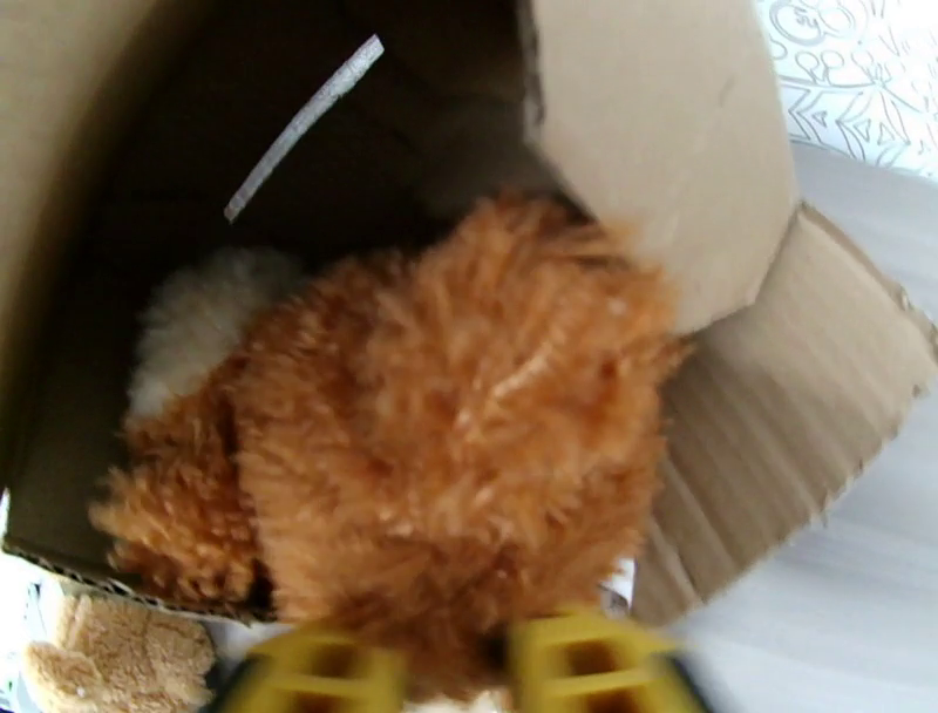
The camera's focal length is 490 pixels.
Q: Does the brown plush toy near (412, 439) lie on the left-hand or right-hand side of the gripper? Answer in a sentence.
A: To reach the brown plush toy near (412, 439), the hand has to go left.
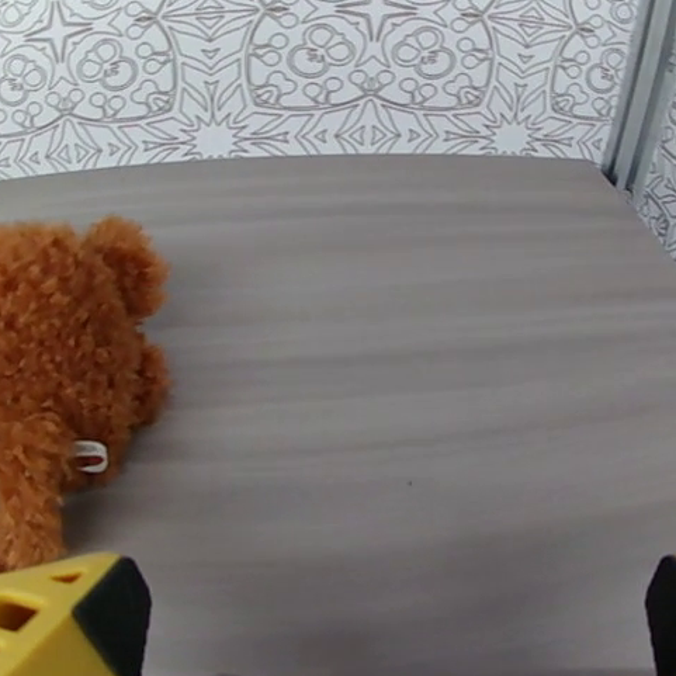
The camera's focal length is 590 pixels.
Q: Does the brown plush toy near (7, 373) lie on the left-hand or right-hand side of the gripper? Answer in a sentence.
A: To reach the brown plush toy near (7, 373), the hand has to go left.
